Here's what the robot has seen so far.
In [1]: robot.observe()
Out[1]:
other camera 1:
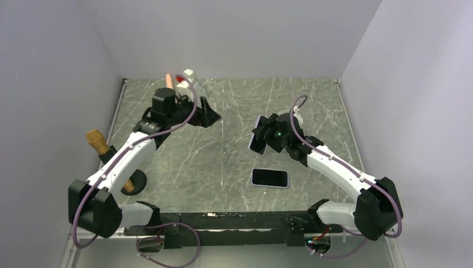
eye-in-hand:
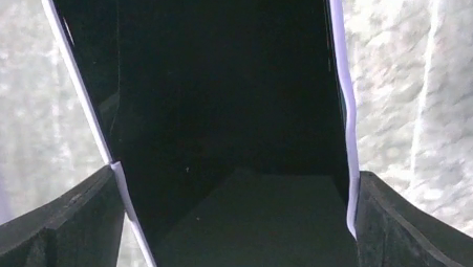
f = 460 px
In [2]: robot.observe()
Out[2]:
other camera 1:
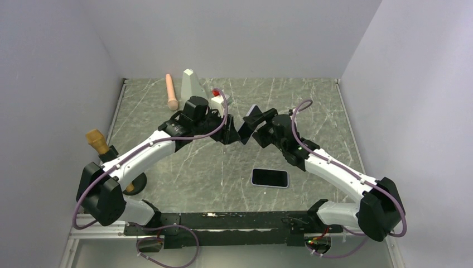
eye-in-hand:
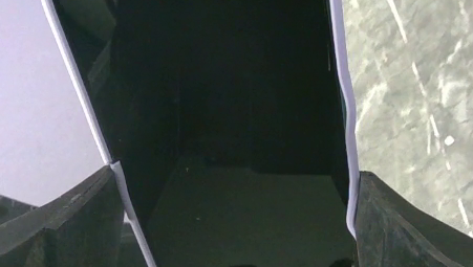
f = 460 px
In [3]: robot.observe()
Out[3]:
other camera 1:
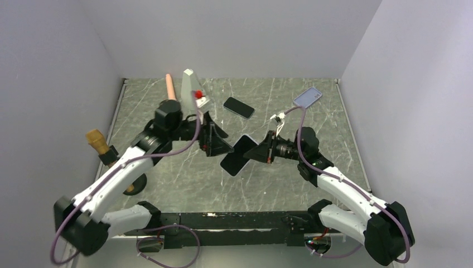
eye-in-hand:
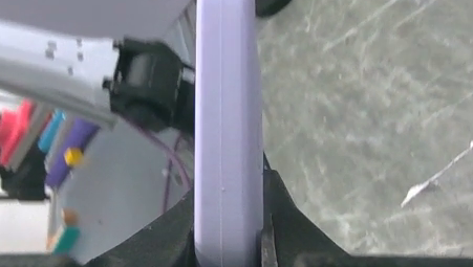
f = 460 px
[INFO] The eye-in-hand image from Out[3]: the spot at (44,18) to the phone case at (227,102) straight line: 75 cm
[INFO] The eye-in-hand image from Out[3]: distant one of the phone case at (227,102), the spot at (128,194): the spot at (128,194)
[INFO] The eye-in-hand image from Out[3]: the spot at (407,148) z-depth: 35 cm
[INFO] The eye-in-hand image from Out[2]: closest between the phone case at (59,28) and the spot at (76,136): the phone case at (59,28)
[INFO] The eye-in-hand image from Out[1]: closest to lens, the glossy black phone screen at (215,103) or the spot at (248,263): the glossy black phone screen at (215,103)
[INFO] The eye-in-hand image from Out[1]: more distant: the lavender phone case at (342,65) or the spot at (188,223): the spot at (188,223)
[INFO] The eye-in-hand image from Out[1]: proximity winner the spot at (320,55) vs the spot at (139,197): the spot at (320,55)
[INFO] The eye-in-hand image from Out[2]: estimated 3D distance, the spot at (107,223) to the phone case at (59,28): 5 cm
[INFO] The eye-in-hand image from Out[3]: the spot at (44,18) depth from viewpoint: 75 cm
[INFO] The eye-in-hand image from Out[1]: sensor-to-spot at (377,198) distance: 12 cm
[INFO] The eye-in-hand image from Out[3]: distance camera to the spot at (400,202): 34 cm
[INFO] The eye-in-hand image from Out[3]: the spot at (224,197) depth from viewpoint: 9 cm
